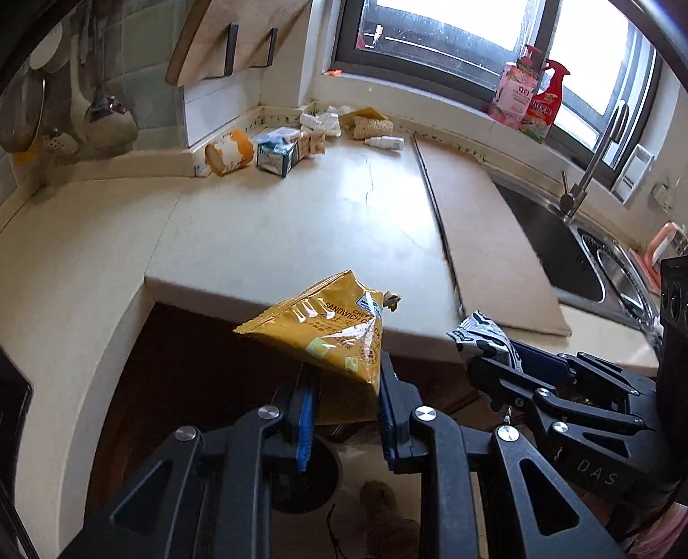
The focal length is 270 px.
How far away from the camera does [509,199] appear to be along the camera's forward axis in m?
0.565

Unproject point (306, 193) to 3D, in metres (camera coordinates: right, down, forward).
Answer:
(-0.046, -0.107, 0.329)

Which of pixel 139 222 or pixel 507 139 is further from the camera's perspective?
pixel 507 139

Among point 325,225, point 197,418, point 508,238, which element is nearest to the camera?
point 325,225

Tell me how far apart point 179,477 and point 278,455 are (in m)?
0.028

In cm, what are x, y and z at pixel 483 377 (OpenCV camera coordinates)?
(7.2, 4.9, 12.2)

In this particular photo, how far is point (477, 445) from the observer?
63 mm

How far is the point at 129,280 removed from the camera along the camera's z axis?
205 mm

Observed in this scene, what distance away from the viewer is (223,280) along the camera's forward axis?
0.224 metres

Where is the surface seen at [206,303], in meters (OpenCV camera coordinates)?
(-0.121, 0.020, 0.222)

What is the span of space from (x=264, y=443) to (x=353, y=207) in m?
0.293

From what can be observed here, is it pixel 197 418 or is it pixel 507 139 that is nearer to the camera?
pixel 197 418

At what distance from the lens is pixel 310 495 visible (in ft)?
1.912

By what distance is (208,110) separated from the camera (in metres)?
0.321

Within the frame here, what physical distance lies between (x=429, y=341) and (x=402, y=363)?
52 millimetres

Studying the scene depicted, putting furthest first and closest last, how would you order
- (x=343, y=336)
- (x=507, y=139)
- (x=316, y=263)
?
(x=507, y=139) > (x=316, y=263) > (x=343, y=336)

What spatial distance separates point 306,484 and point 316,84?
106.1 centimetres

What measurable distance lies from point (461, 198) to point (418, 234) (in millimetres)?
139

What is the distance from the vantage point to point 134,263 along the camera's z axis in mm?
218

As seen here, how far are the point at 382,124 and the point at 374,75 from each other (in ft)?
0.826

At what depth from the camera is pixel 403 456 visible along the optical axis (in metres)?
0.060

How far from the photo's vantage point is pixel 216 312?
0.747ft

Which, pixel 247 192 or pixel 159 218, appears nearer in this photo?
pixel 159 218
